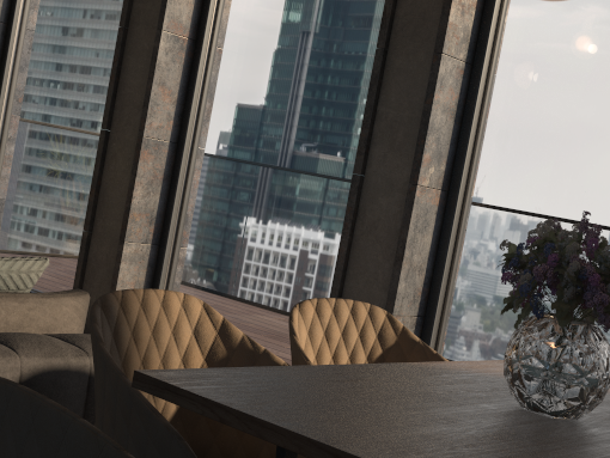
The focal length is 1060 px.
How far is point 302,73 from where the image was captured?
223 inches

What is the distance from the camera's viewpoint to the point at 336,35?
5.52m

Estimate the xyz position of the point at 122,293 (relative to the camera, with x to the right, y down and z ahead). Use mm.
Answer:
(-386, 138, 2277)

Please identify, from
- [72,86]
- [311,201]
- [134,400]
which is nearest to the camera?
[134,400]

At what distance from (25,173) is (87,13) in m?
1.16

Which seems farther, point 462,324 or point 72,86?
point 72,86

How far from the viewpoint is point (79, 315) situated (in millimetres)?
3111

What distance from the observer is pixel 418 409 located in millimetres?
1879

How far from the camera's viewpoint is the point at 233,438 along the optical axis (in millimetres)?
2421

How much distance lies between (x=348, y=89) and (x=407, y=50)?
621 mm

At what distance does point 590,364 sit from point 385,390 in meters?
0.39

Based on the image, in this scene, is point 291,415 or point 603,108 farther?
point 603,108

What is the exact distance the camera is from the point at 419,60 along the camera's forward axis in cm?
483

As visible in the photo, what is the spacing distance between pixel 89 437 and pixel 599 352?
1.15 m

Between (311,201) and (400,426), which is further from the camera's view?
(311,201)

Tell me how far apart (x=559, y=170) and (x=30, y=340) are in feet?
8.67

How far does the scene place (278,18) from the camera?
19.0ft

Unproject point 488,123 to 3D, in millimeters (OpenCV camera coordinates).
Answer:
(854, -489, 4870)

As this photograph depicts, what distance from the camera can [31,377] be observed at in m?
2.68

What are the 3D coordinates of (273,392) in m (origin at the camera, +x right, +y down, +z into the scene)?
(-0.05, 0.28, 1.81)

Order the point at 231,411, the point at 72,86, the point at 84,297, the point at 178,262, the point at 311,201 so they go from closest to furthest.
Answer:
the point at 231,411 → the point at 84,297 → the point at 311,201 → the point at 178,262 → the point at 72,86

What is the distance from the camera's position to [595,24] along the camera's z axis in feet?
14.9

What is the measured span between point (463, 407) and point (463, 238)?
2.98 m
